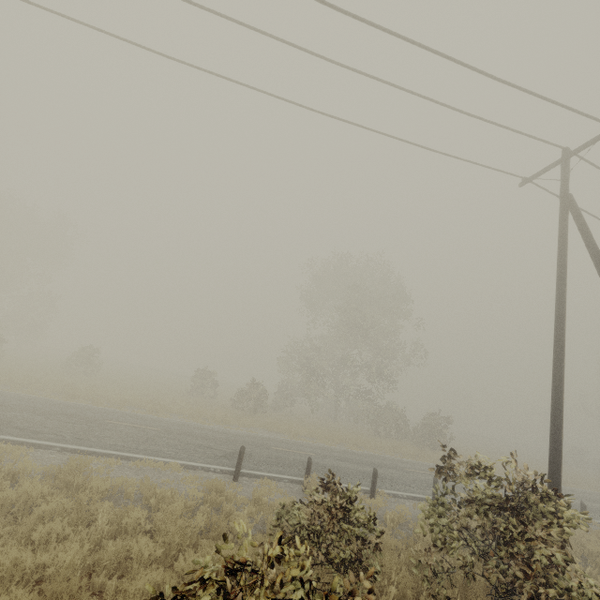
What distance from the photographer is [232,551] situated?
5332 millimetres

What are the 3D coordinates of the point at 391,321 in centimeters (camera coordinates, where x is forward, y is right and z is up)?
(3080, 938, -217)

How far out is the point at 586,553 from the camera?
9578mm

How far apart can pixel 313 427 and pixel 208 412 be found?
28.0 feet

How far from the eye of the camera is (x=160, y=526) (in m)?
5.89

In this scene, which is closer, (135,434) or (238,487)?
(238,487)

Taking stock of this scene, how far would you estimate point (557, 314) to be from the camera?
8477 millimetres

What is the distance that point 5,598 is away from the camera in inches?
139

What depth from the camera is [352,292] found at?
28391 mm

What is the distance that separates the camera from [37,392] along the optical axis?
17.1 m

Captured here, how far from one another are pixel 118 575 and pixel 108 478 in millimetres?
2806

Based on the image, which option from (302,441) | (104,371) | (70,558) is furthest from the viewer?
(104,371)

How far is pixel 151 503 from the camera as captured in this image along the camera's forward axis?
23.6 ft

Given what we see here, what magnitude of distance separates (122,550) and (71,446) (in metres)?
5.96

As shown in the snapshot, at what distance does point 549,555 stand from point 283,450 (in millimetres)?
11328

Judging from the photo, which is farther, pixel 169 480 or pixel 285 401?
pixel 285 401

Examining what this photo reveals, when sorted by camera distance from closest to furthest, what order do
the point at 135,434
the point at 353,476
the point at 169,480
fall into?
the point at 169,480
the point at 135,434
the point at 353,476

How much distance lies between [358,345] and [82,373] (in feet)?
85.1

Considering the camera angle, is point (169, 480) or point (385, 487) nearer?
point (169, 480)

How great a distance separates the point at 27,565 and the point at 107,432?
8.12 metres

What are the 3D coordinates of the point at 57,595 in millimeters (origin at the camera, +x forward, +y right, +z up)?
(3957, -3197, -3901)

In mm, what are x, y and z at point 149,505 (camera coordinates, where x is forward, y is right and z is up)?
(7207, -3615, -4944)
